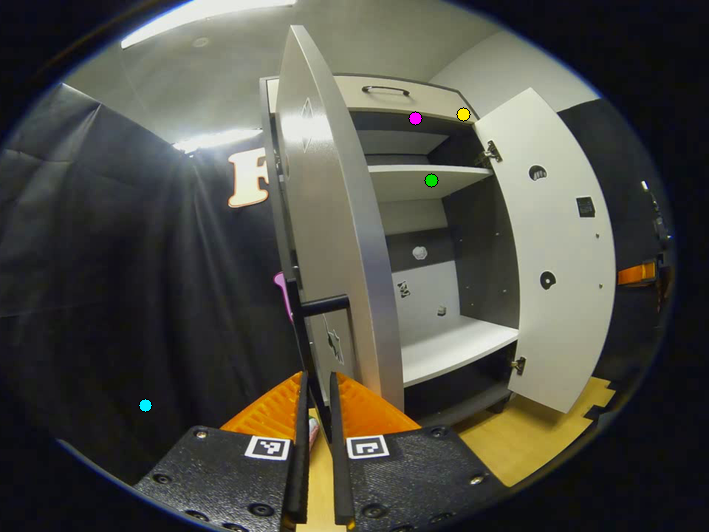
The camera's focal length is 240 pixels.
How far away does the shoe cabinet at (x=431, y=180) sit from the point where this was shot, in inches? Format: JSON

{"result_in": 16.0}

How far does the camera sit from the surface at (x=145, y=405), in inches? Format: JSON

{"result_in": 11.5}

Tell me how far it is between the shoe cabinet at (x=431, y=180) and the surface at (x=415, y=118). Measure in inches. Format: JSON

{"result_in": 5.5}

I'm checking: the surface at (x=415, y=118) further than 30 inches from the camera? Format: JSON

{"result": false}

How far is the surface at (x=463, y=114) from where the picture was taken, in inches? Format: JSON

{"result_in": 14.1}

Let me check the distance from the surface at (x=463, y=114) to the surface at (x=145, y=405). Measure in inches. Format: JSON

{"result_in": 40.6}

